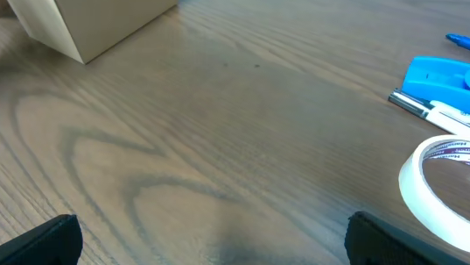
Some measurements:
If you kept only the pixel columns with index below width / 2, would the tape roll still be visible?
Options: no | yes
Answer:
no
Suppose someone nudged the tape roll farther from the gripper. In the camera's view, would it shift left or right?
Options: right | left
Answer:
right
